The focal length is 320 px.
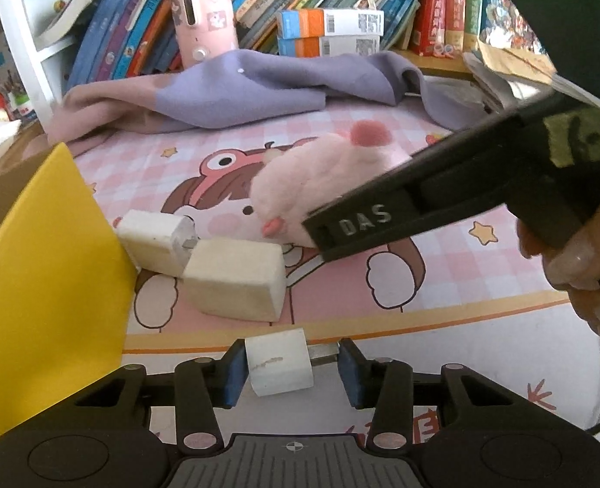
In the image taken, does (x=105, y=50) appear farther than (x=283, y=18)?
Yes

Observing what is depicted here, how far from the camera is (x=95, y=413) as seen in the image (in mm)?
59

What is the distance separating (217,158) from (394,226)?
0.260 meters

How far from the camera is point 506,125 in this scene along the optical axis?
62mm

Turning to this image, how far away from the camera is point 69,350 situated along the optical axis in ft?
0.410

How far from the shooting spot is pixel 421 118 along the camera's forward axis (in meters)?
0.360

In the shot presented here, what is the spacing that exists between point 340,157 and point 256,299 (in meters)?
0.089

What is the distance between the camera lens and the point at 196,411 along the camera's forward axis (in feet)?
0.221

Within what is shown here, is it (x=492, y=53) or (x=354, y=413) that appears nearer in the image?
(x=354, y=413)

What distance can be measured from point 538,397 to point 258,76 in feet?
1.322

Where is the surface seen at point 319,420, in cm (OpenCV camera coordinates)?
(1.1, 9.1, 14.9)

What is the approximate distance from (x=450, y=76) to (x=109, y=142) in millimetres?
504

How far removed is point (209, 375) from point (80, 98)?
0.444 m

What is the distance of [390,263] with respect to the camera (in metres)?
0.215

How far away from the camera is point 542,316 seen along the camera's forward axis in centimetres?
17.6

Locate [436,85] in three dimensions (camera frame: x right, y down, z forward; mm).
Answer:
(191, -226, 388)

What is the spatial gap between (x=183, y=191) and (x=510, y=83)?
1.161ft

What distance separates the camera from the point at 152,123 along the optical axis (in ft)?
1.186

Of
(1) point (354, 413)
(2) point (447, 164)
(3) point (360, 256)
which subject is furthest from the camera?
(3) point (360, 256)

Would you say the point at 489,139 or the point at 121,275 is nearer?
the point at 489,139

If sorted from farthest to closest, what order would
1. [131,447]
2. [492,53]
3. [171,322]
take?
[492,53]
[171,322]
[131,447]

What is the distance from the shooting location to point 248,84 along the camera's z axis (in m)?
0.334

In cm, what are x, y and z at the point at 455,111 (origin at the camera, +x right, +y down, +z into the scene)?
(19.1, -16.8, 34.5)
